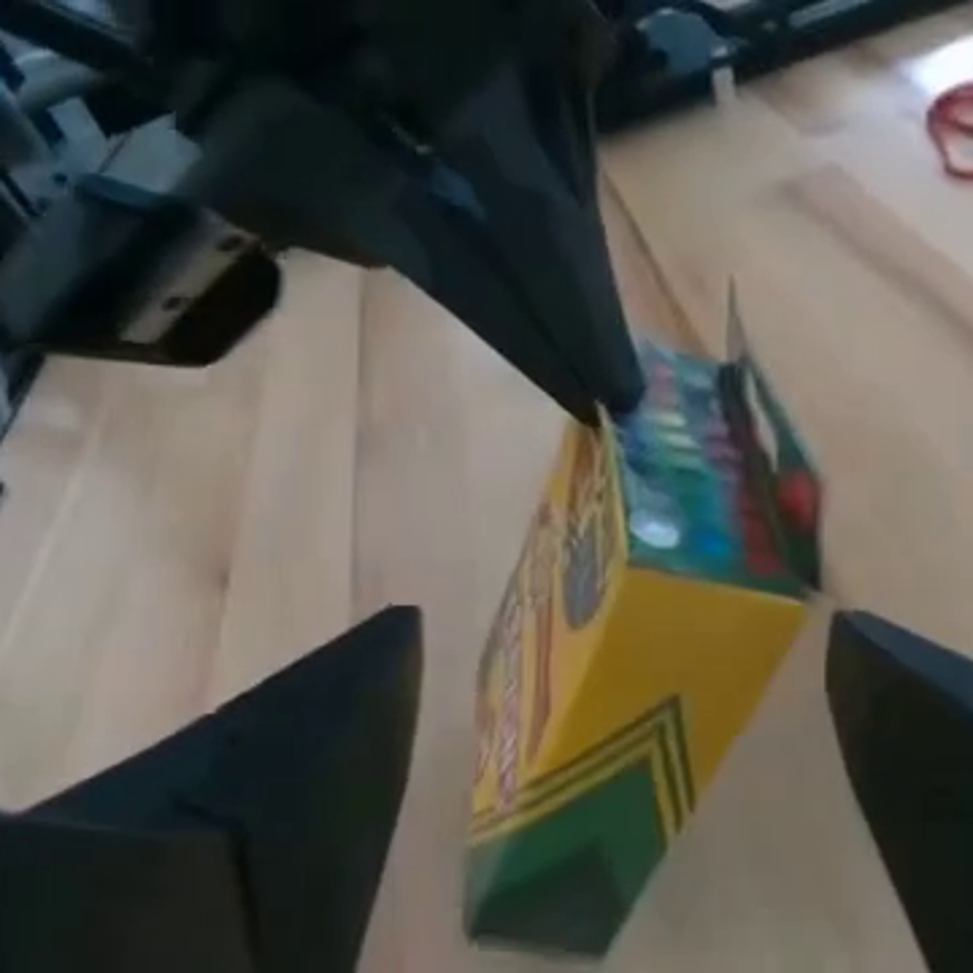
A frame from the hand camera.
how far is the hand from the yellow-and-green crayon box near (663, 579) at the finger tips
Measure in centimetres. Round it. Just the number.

1

